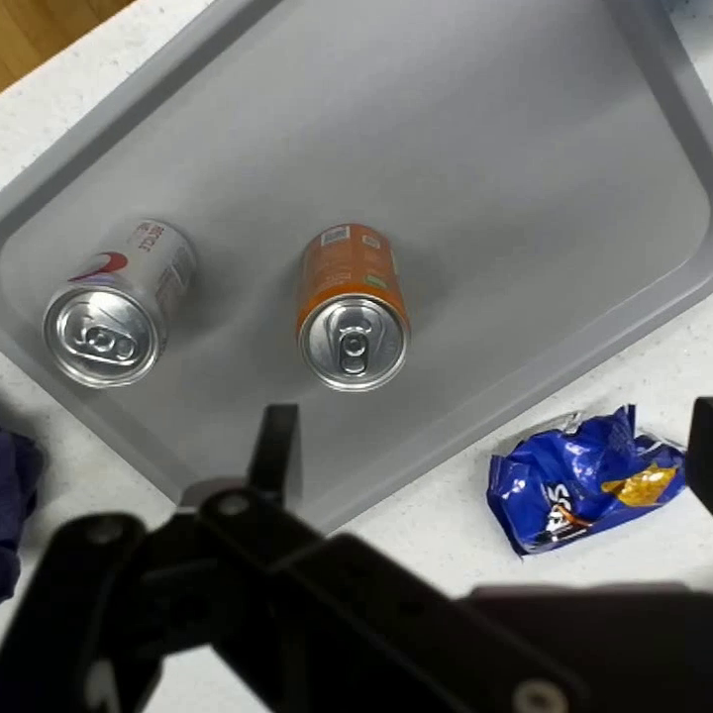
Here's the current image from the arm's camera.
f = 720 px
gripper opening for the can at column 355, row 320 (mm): 50
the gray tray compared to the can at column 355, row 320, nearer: can
